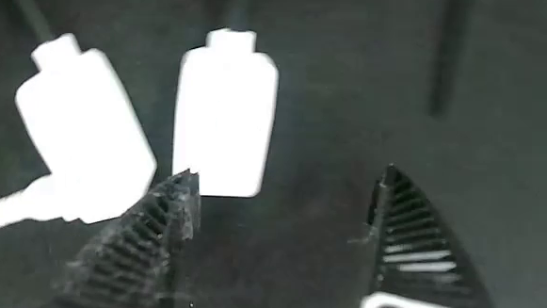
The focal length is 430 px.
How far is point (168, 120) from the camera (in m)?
0.160
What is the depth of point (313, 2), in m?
0.153
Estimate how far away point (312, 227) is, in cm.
19.3
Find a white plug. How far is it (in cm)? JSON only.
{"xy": [74, 107], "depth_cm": 15.0}
